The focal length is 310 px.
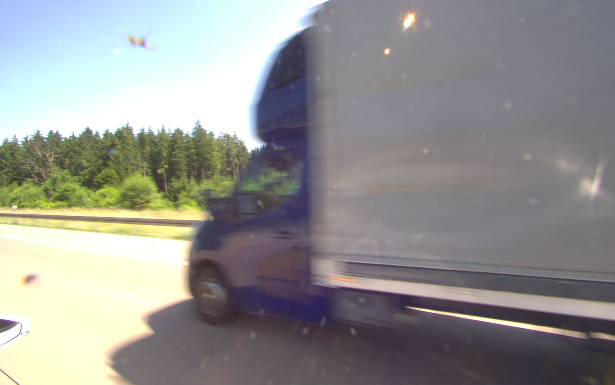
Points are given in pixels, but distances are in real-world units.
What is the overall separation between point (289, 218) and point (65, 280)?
18.4ft

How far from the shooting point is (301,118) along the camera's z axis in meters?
3.19

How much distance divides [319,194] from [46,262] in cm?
827

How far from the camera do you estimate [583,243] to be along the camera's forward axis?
186 centimetres

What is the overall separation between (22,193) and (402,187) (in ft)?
302

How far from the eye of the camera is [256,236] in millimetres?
3407

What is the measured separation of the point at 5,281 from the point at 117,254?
3.06 m

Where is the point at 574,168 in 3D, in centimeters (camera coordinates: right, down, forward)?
(158, -17, 186)

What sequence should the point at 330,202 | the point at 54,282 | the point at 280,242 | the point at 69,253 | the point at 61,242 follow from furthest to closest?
the point at 61,242 > the point at 69,253 > the point at 54,282 > the point at 280,242 > the point at 330,202

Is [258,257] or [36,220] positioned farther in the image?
[36,220]

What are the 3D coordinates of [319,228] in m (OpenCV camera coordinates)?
(0.11, 0.28, 3.06)

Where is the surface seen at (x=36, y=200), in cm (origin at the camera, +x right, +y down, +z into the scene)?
(-5757, 31, 6673)

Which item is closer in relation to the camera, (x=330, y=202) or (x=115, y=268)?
(x=330, y=202)

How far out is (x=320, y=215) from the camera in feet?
10.2

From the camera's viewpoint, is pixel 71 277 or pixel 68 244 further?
pixel 68 244

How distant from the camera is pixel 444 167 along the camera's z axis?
221cm

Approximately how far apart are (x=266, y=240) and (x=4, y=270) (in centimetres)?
733

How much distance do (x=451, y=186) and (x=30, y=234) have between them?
18662mm

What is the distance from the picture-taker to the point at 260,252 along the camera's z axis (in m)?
3.38

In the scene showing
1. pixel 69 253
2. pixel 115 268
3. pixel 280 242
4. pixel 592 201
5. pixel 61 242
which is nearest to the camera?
pixel 592 201

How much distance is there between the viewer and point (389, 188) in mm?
2639

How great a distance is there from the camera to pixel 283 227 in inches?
120

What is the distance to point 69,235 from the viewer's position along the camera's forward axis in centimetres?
1407
